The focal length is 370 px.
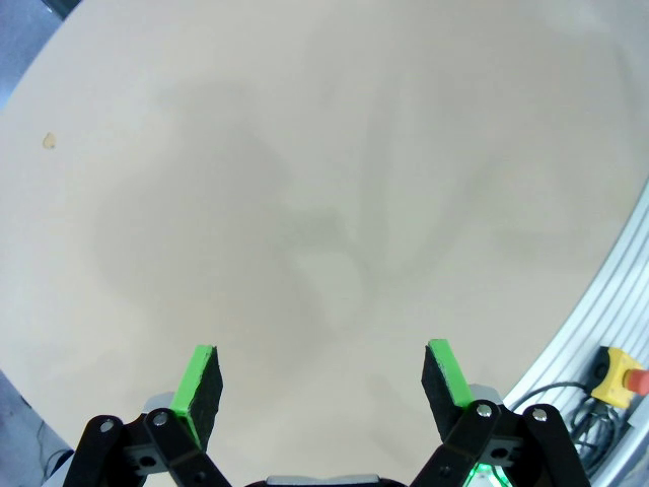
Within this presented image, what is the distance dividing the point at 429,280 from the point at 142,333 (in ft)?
0.83

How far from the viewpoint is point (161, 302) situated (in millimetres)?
293

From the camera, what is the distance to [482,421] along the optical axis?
93mm

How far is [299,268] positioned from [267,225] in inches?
1.68

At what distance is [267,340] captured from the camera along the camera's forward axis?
0.30 m

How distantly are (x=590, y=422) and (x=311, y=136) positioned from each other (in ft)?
1.96

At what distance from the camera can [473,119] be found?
289mm

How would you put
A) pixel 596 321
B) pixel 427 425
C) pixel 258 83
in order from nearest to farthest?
1. pixel 258 83
2. pixel 427 425
3. pixel 596 321

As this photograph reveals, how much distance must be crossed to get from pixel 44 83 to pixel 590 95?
571 mm

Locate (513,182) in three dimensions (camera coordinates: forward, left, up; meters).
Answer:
(0.293, -0.168, 0.059)

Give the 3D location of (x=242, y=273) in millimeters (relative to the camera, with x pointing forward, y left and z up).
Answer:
(293, 66, -20)

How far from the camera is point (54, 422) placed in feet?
0.98

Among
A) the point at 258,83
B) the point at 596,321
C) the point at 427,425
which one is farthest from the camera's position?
the point at 596,321

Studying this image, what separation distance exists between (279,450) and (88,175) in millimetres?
308

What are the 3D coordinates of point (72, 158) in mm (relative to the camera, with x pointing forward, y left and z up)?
(282, 236, 85)

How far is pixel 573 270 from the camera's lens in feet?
0.98

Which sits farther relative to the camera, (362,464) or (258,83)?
(362,464)

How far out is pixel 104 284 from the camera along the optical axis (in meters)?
0.29

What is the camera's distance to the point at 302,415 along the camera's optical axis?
302mm

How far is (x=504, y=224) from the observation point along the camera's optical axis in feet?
0.97

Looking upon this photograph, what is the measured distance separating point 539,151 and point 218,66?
29.8 centimetres

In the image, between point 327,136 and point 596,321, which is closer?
point 327,136
